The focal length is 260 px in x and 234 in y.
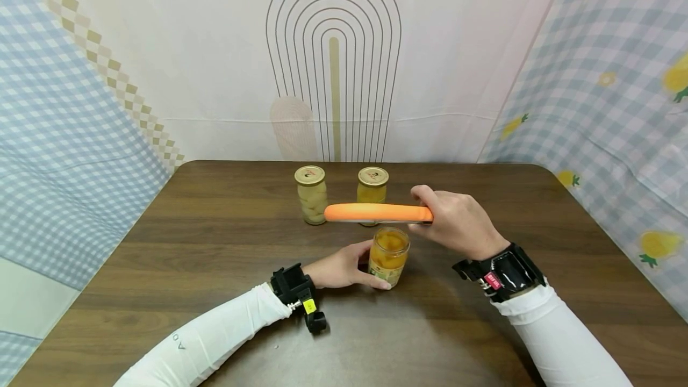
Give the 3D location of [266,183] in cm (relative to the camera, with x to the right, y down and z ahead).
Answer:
(-19.2, -3.0, 65.7)

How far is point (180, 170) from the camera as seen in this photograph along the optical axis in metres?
0.69

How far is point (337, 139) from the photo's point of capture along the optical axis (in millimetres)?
648

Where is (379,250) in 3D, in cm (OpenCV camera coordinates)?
(5.5, 9.0, 37.1)

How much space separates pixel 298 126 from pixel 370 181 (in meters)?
0.27

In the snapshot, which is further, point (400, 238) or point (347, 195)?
point (347, 195)

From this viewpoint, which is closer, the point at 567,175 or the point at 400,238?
the point at 400,238

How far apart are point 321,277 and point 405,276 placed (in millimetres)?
165

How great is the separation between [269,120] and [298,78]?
0.13 m

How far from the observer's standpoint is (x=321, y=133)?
632mm

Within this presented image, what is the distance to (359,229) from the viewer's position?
0.54 meters

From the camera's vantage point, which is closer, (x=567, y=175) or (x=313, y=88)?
(x=313, y=88)

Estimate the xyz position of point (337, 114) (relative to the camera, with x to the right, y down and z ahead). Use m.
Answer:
(-0.011, -0.202, 0.587)

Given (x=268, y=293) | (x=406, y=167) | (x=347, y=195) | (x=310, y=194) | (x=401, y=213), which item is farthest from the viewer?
(x=406, y=167)

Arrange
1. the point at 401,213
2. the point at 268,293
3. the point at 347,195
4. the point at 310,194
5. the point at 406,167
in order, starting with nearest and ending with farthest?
the point at 401,213
the point at 268,293
the point at 310,194
the point at 347,195
the point at 406,167

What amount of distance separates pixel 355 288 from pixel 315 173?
0.790 feet

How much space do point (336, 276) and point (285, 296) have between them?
0.08 m

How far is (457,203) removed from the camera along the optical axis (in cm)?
32.8

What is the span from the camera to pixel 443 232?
34.5 cm

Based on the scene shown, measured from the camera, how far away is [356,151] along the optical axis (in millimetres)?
683

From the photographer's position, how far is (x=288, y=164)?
719 mm

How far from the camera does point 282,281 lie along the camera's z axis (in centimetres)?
38.1

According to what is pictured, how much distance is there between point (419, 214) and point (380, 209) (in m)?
0.05
